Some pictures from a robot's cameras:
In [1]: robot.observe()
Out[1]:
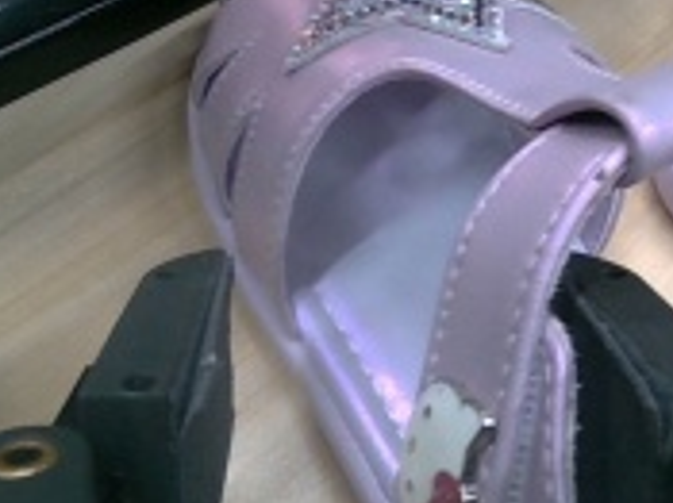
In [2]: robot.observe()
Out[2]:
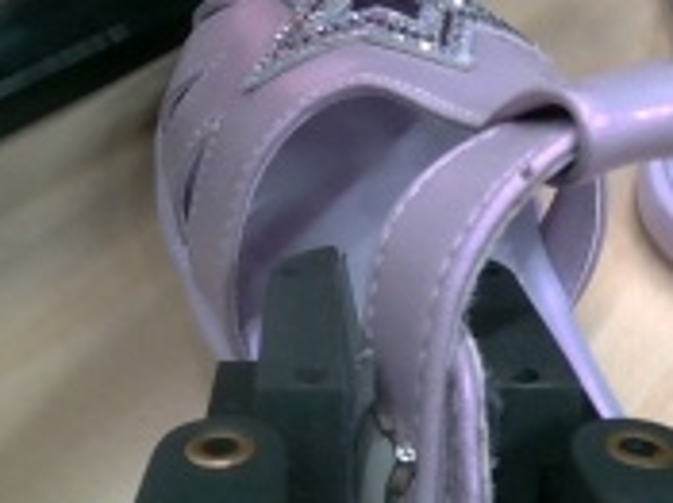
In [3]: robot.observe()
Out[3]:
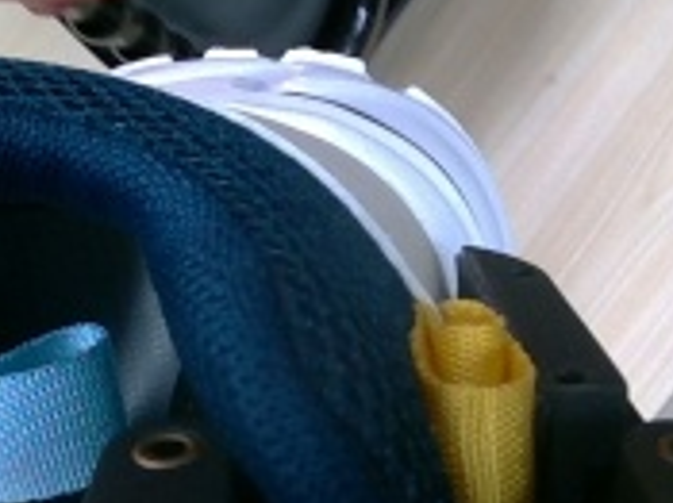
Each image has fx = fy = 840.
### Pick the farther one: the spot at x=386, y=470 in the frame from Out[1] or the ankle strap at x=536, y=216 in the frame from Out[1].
spot at x=386, y=470 in the frame from Out[1]

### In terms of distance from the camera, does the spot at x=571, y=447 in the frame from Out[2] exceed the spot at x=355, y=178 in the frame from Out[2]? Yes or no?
No.

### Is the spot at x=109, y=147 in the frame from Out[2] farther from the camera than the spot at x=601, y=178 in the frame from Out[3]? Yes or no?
No.

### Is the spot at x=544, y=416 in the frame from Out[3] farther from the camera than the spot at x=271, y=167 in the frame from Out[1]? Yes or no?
No.

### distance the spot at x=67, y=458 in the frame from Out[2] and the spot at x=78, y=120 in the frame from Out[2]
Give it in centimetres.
7.8

